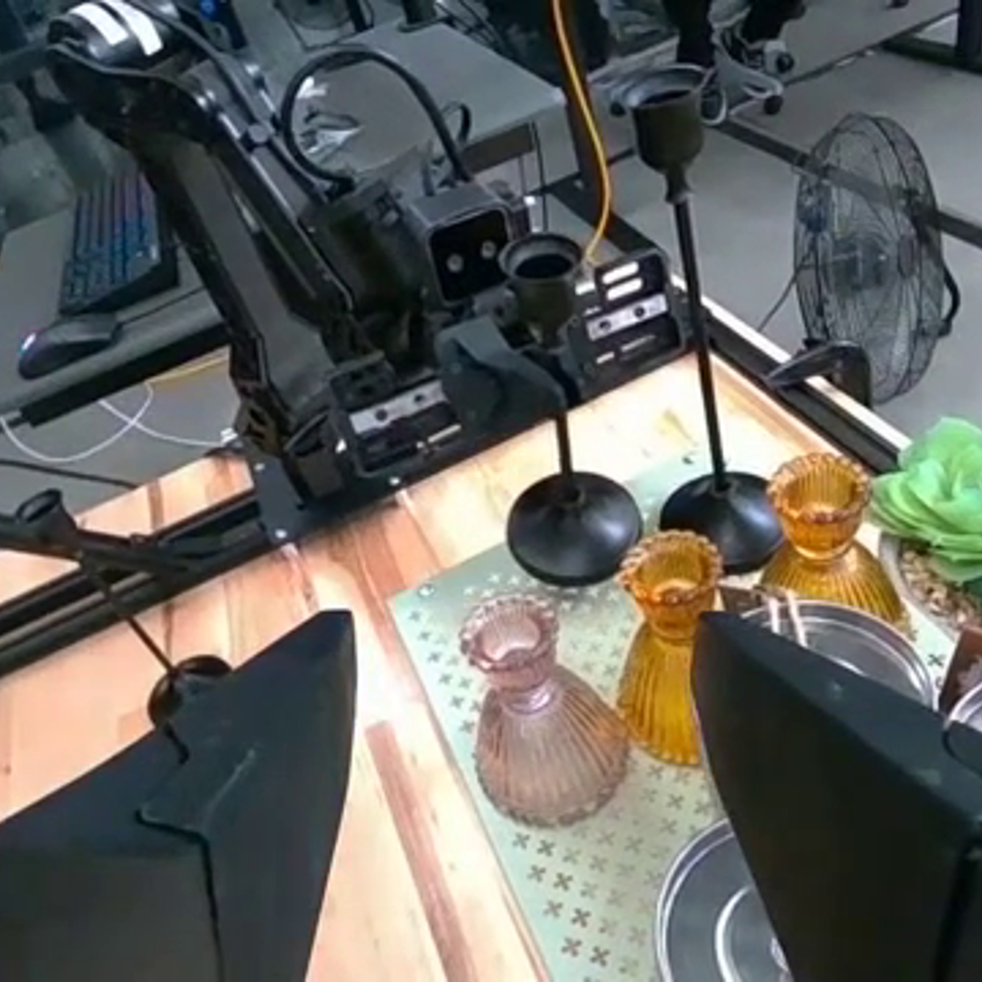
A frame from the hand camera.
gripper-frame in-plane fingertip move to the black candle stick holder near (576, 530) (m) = right 0.053 / down 0.120
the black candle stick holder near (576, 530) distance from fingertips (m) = 0.345
